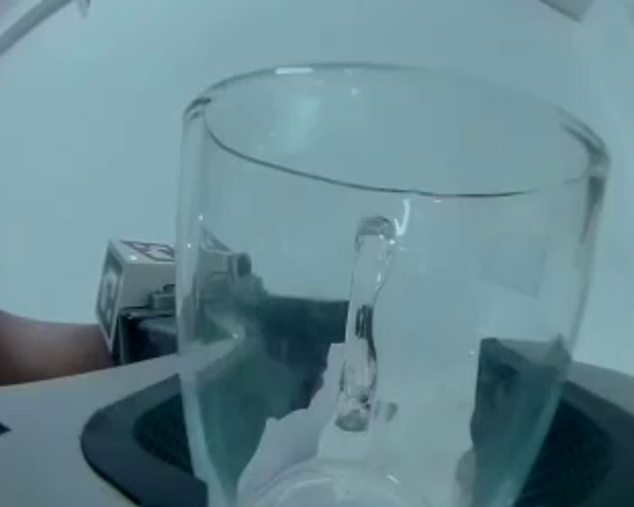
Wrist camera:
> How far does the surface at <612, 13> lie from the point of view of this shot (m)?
It's 0.333 meters away.
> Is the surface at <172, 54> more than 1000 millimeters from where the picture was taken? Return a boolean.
false
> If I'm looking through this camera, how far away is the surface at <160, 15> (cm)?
Somewhere near 65.1 centimeters.
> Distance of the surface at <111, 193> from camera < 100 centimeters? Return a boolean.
true
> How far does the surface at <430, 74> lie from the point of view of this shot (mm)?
Close to 537 millimeters.
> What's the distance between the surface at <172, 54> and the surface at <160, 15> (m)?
I'd say 0.158 meters.
